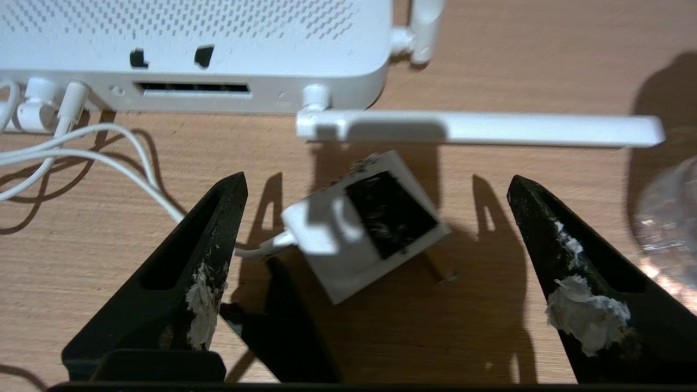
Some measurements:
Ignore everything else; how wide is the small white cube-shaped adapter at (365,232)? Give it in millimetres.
The small white cube-shaped adapter at (365,232): about 55 mm.
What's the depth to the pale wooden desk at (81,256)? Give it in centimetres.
16.1 cm or so.
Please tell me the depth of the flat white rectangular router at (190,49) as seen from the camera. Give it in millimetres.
154 mm or so.
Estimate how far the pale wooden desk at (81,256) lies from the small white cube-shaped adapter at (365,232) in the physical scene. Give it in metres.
Roughly 0.132 m in a straight line.
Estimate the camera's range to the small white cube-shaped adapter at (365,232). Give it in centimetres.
Somewhere near 13.9 cm.
